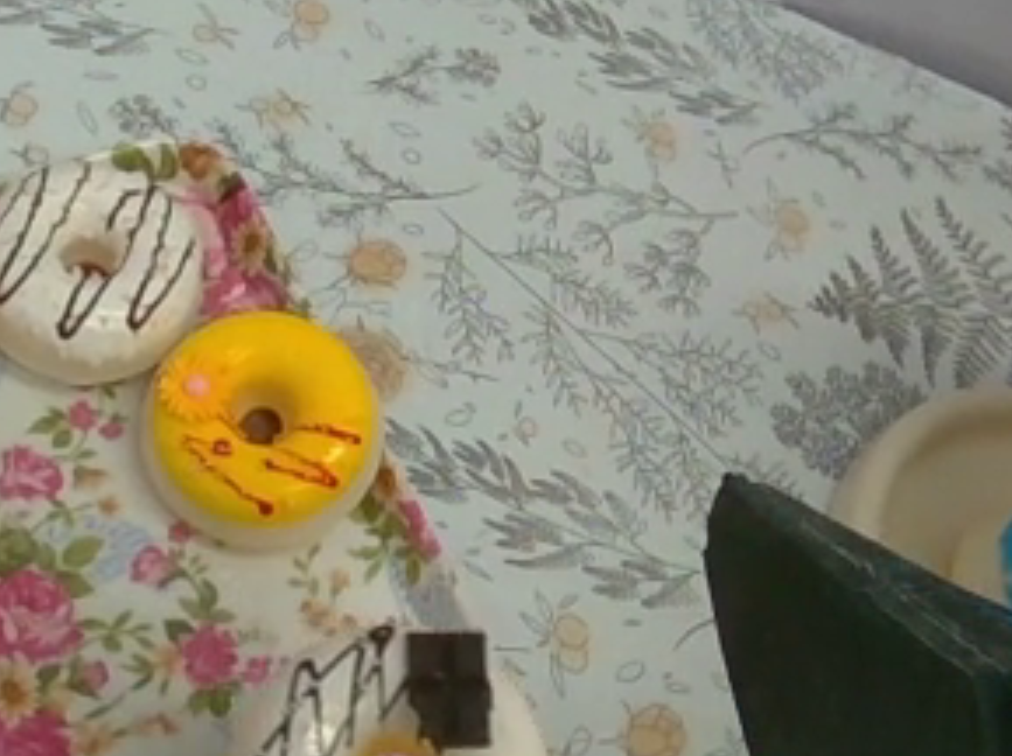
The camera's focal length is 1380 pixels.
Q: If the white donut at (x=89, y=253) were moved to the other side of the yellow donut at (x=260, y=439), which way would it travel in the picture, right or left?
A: right
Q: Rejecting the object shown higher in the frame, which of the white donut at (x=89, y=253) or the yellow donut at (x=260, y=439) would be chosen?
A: the yellow donut
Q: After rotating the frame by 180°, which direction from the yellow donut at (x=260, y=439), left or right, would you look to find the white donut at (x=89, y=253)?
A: right
